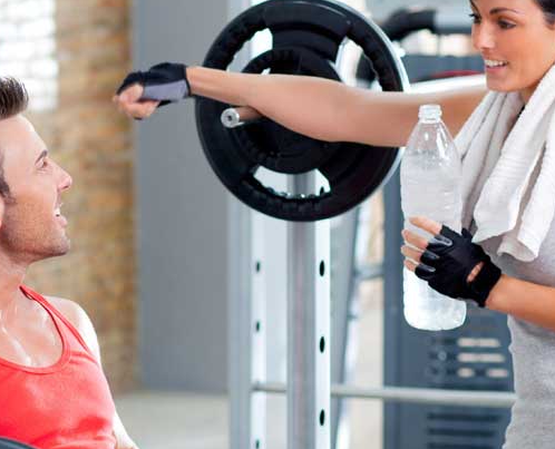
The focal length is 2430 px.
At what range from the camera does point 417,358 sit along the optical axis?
5.66m

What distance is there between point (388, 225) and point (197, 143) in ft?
11.7

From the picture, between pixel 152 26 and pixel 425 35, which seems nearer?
pixel 152 26

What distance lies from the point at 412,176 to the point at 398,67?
0.47 meters

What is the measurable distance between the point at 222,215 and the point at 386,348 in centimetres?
349

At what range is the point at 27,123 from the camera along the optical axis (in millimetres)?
3109

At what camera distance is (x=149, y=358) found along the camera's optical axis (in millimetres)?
9583

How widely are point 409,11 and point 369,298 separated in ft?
21.3

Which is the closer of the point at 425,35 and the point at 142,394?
the point at 142,394

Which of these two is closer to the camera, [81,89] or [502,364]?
[502,364]

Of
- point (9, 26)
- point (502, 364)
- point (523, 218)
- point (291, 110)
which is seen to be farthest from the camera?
point (9, 26)

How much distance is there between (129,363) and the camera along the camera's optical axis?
31.3ft

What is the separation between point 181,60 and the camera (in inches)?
352

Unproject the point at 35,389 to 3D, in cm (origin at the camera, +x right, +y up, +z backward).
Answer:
(-30, -20, -296)

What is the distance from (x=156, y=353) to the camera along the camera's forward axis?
376 inches

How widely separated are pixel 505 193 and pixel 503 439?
265 cm

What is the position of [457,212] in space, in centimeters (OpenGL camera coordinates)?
(24, 2, -320)

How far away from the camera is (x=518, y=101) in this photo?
3.18 m

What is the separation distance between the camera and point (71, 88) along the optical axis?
29.2ft

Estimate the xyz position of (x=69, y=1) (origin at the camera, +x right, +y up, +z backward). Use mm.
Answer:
(-758, 813, -8857)

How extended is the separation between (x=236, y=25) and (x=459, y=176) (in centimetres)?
75

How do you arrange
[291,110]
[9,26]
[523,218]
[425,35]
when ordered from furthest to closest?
[425,35] > [9,26] > [291,110] > [523,218]

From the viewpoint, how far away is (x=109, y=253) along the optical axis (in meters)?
9.27
